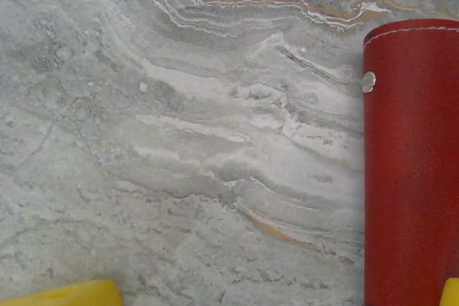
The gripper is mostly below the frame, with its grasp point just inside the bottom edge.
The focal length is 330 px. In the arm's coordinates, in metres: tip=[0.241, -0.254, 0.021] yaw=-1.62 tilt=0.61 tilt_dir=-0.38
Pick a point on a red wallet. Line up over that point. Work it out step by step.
Red wallet: pixel (450, 85)
Going straight down, the gripper lands at: (270, 290)
Error right in the picture ≈ 0.048 m
Error up in the picture ≈ 0.060 m
Picture right, in the arm's axes = (cos(yaw), sin(yaw)) = (cos(-1.62), sin(-1.62)) = (-0.049, -0.999)
Picture up, in the arm's axes = (-sin(yaw), cos(yaw)) = (0.999, -0.049)
Move = error right × picture right + error up × picture up = 0.048 × (-0.049, -0.999) + 0.060 × (0.999, -0.049) = (0.058, -0.051) m
Goal = tip + move = (0.241, -0.254) + (0.058, -0.051) = (0.299, -0.305) m
Distance to move = √(0.058² + (-0.051)²) = 0.077 m
Lined up to begin with (within 0.02 m)? 0.077 ≥ 0.02, so no
